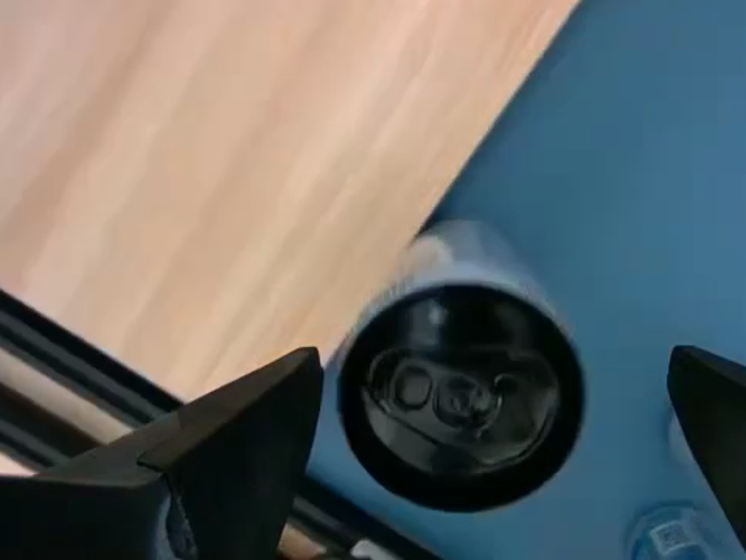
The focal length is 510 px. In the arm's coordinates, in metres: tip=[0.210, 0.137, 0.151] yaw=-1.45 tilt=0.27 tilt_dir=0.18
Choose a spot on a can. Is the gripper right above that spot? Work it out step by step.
Can: pixel (460, 381)
Where the gripper would land: (495, 373)
Error right in the picture ≈ -0.007 m
Error up in the picture ≈ -0.001 m
Picture right, in the arm's axes = (cos(yaw), sin(yaw)) = (cos(-1.45), sin(-1.45)) = (0.121, -0.993)
Picture up, in the arm's axes = (-sin(yaw), cos(yaw)) = (0.993, 0.121)
Move = error right × picture right + error up × picture up = -0.007 × (0.121, -0.993) + (-0.001) × (0.993, 0.121) = (-0.002, 0.007) m
Goal = tip + move = (0.210, 0.137) + (-0.002, 0.007) = (0.208, 0.144) m
Distance to move = √((-0.002)² + 0.007²) = 0.007 m
Lined up (within 0.02 m)? 0.007 < 0.02, so yes
